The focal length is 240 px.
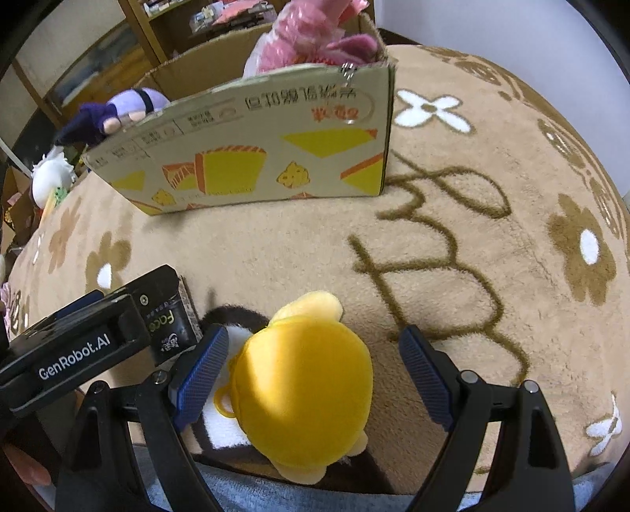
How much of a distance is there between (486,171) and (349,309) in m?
0.171

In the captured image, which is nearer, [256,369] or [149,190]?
[256,369]

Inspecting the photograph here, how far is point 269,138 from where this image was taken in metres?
0.129

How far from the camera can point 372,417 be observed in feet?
0.416

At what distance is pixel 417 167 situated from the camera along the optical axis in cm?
18.2

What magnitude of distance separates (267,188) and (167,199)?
0.331ft

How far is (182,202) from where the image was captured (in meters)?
0.195

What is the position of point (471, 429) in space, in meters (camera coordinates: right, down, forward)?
(0.044, 0.048, 0.045)

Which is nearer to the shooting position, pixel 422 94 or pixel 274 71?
pixel 274 71

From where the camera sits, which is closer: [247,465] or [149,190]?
[247,465]

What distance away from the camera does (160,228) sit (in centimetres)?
21.2

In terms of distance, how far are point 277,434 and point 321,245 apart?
0.125 m

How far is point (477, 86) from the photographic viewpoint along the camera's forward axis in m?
0.216

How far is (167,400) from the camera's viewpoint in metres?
0.061

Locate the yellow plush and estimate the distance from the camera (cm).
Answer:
(303,387), 10.2 cm

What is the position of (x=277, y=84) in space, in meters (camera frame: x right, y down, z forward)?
(-0.018, -0.085, 0.093)

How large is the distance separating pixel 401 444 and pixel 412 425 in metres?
0.015

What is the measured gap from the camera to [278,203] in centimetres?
19.4
